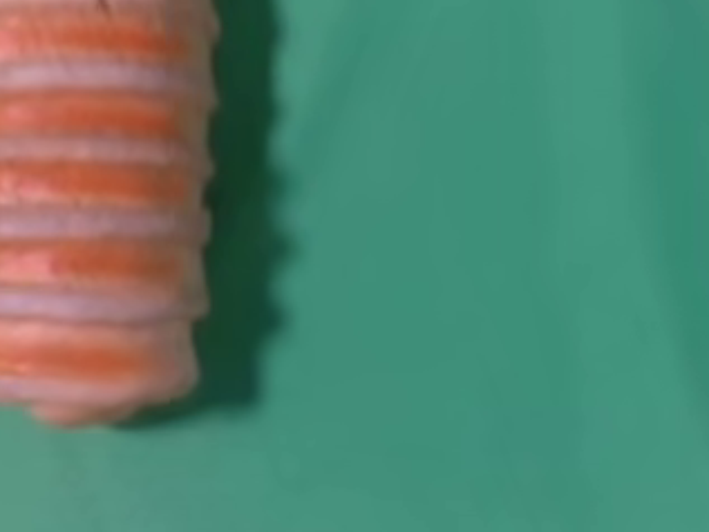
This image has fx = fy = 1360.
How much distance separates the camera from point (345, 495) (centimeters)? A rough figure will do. 30 cm
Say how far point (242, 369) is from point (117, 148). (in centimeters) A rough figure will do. 6 cm
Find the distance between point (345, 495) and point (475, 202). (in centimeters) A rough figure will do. 7 cm
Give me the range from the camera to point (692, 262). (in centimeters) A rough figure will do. 29 cm
